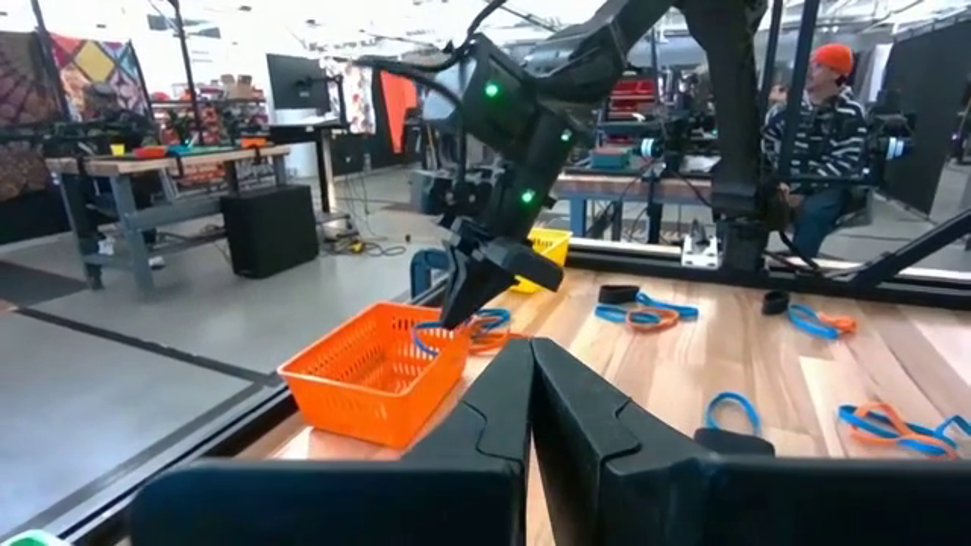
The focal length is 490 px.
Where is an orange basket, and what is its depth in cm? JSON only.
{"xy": [355, 408], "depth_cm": 36.0}
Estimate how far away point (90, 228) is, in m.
3.225
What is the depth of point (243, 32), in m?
4.237
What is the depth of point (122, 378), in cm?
216.4
